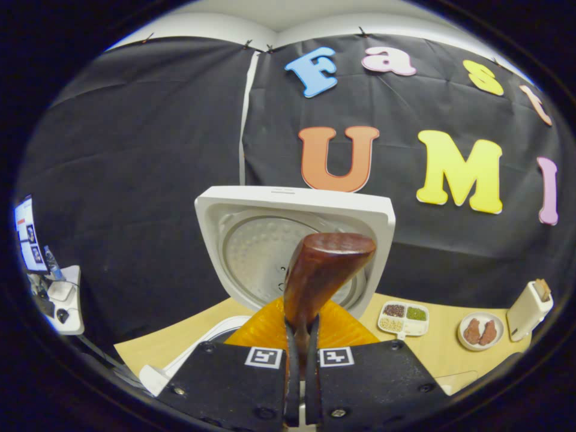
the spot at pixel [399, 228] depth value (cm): 60
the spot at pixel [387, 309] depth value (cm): 46
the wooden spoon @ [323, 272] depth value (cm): 7
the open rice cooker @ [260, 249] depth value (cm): 22
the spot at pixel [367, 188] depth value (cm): 64
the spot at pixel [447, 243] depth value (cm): 50
